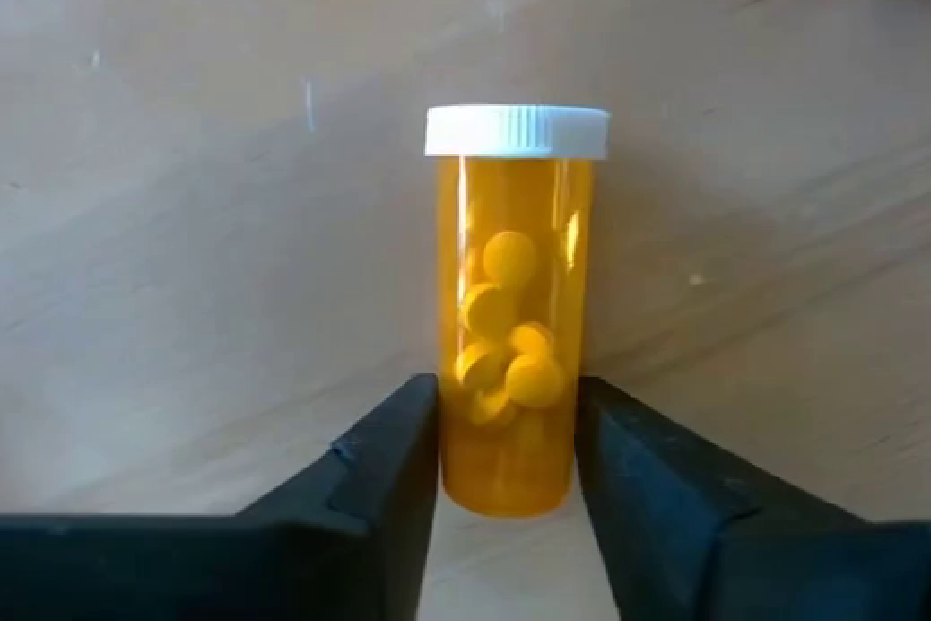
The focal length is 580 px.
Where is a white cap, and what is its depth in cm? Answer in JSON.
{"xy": [472, 130], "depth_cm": 8.0}
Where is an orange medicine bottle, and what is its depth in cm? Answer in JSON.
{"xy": [517, 153], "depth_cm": 8.0}
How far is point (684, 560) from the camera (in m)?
0.066
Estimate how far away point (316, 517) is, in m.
0.057
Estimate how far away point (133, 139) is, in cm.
10.2
